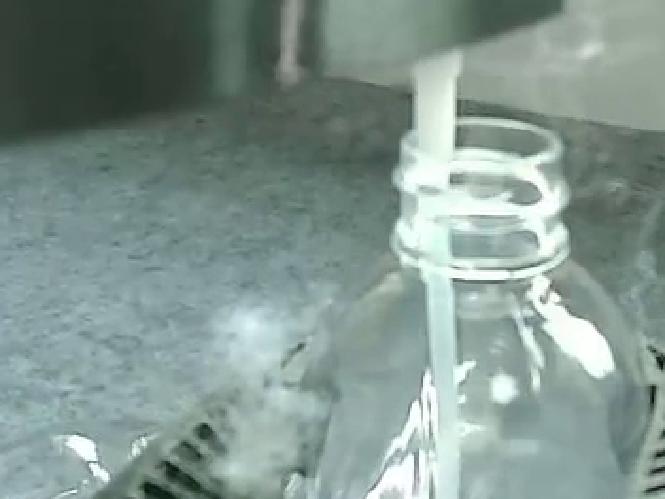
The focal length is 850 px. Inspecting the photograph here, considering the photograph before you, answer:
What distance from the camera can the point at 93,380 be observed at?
13.01 inches

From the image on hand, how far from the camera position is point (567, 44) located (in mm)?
459

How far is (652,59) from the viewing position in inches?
17.22

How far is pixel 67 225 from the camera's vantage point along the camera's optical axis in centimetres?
42.3

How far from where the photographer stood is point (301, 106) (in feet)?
1.702

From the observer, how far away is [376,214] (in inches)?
16.14

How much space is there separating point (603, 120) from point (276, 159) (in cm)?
18.7

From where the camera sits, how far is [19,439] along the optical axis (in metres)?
0.310

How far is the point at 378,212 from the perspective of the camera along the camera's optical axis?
1.350ft

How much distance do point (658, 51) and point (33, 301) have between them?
32.7 centimetres

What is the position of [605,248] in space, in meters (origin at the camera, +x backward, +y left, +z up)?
(-0.370, -0.122, 0.000)

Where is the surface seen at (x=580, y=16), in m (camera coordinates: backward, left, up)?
(-0.447, -0.135, 0.127)

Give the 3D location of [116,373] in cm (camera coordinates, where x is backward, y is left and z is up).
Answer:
(-33.2, 7.9, -4.5)

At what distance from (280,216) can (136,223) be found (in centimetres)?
6.7

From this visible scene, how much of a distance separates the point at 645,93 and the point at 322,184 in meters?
0.185

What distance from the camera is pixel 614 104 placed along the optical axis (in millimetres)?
463

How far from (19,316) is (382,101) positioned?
24.5cm
